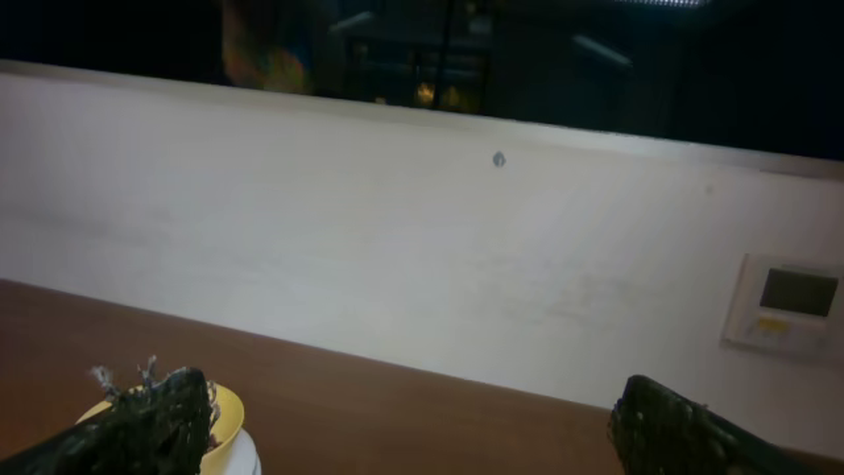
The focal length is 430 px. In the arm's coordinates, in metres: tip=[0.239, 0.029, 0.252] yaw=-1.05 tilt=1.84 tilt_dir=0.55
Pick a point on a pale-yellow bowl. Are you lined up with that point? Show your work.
Pale-yellow bowl: at (230, 422)
Going straight down, the gripper lands: below the image
Error right in the image ≈ -0.141 m
Error up in the image ≈ 0.252 m
Image right, in the arm's axes = (cos(yaw), sin(yaw)) = (cos(-1.05), sin(-1.05)) = (0.498, -0.867)
Image up, in the arm's axes = (-sin(yaw), cos(yaw)) = (0.867, 0.498)
Move = error right × image right + error up × image up = -0.141 × (0.498, -0.867) + 0.252 × (0.867, 0.498) = (0.148, 0.248) m
New position = tip + move = (0.239, 0.029) + (0.148, 0.248) = (0.387, 0.277) m
Distance to move = √(0.148² + 0.248²) = 0.289 m
Lined up (within 0.02 m)? 0.289 ≥ 0.02, so no
